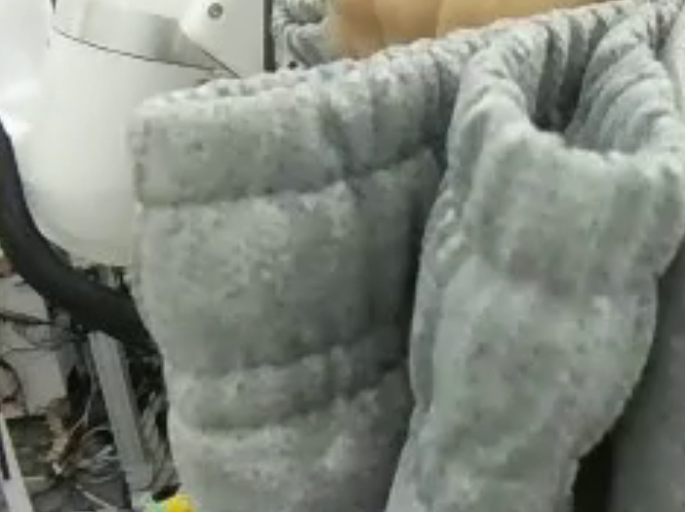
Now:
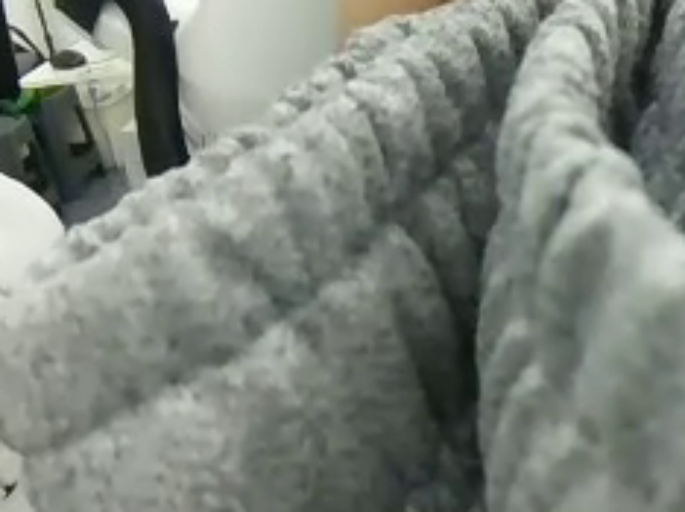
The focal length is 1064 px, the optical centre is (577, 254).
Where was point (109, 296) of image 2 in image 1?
moved
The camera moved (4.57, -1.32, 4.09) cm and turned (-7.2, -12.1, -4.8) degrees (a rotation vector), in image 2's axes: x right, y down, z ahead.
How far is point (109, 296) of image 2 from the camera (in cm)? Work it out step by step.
Match in image 1: it moved, so can't triangulate
Depth ≈ 6.9 cm
